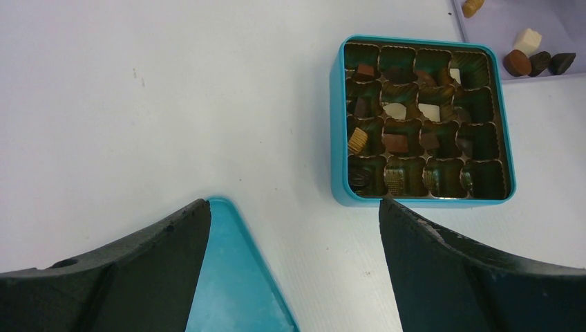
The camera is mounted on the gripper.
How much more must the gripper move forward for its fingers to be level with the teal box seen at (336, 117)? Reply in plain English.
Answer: Ignoring sideways offset, the teal box is ahead of the fingertips along the approach axis by 17.1 centimetres.
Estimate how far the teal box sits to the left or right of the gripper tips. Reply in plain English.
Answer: Seen from the wrist camera, the teal box is offset from the fingertips by 4.6 centimetres right.
